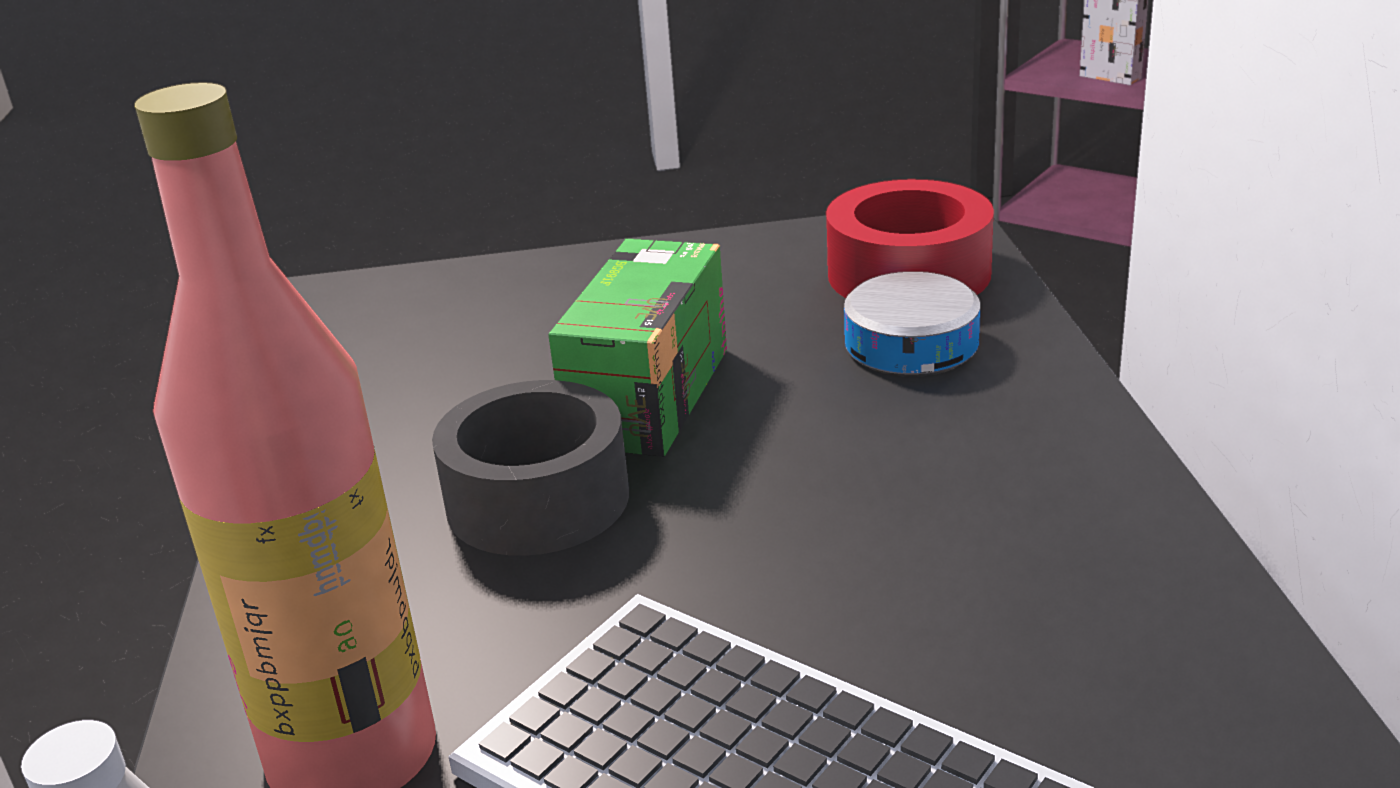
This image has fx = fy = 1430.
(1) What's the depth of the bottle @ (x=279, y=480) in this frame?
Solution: 525 mm
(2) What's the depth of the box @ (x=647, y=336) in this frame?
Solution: 795 mm
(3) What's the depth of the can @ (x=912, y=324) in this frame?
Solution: 872 mm
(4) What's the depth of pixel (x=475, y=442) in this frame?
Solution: 801 mm
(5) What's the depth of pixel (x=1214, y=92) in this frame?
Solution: 989 mm
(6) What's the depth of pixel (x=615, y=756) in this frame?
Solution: 602 mm
